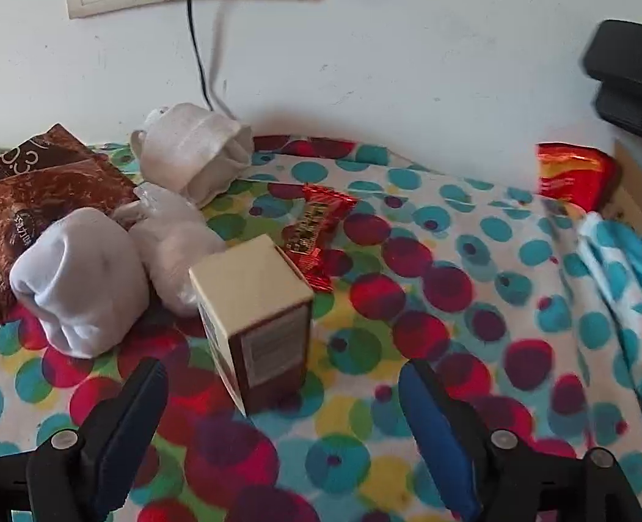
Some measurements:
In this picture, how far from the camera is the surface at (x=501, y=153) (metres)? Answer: around 0.258 m
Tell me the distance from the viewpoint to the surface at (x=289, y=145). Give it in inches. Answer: around 10.5 in
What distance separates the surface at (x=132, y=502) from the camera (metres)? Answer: around 0.105 m
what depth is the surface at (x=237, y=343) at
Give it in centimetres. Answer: around 9.7 cm
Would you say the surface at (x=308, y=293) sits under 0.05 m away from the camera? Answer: no
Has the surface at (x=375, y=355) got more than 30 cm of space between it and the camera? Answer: no
